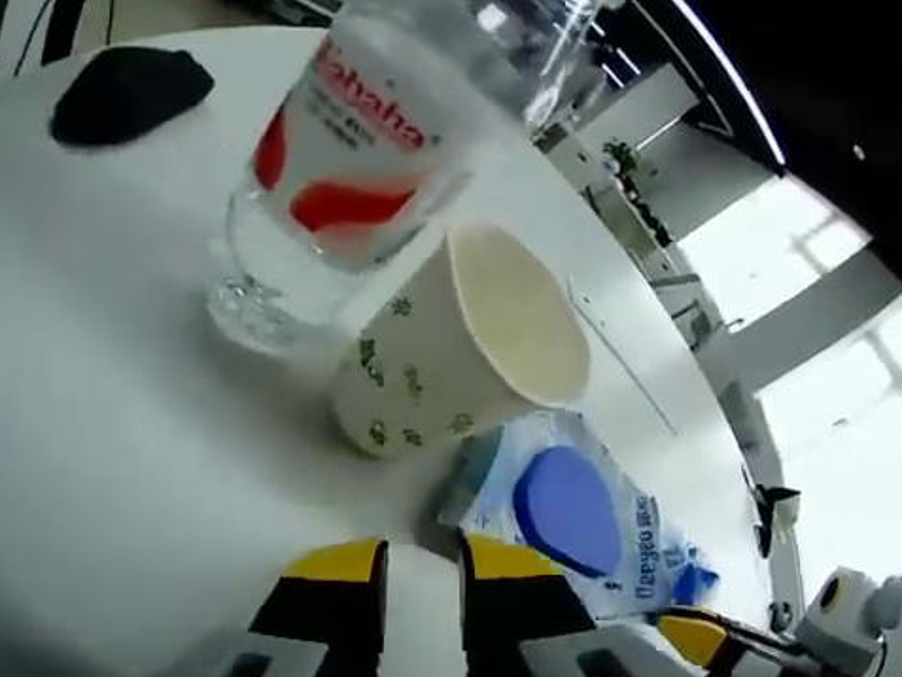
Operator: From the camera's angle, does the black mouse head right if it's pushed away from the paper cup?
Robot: no
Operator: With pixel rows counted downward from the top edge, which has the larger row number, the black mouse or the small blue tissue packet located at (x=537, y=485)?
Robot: the small blue tissue packet
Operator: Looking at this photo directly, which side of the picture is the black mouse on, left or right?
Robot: left
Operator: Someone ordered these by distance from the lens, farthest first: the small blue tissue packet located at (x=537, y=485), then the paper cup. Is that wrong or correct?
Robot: correct
